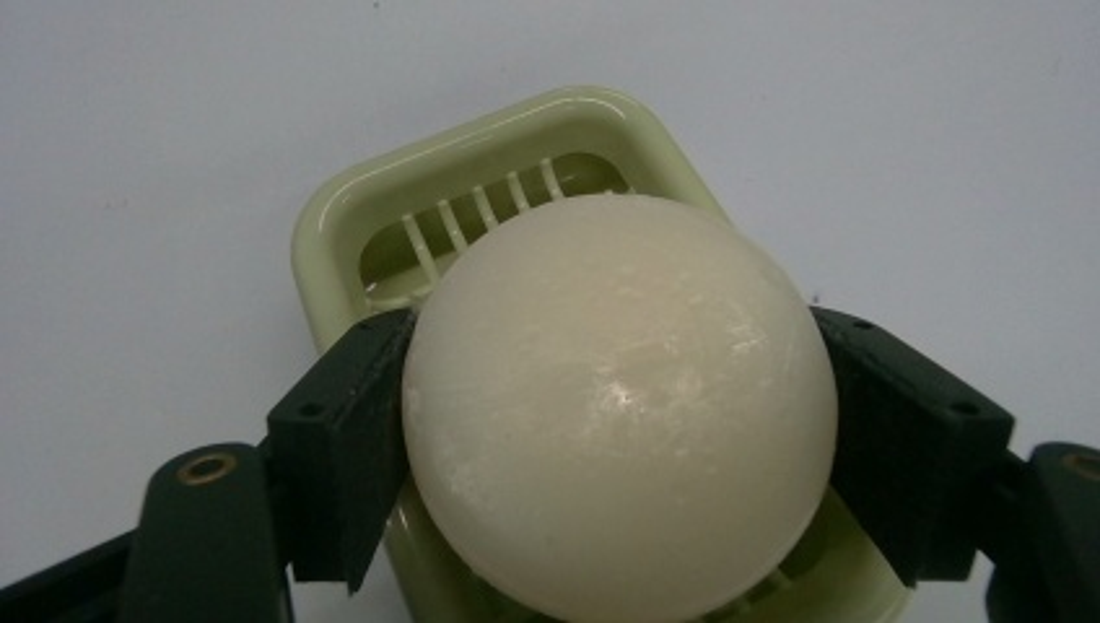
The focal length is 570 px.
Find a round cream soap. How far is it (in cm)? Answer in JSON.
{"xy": [621, 395], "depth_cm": 7.0}
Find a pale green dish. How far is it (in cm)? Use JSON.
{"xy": [579, 141], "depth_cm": 13.1}
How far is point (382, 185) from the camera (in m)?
0.120
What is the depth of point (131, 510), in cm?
12.4
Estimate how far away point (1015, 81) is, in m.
0.170
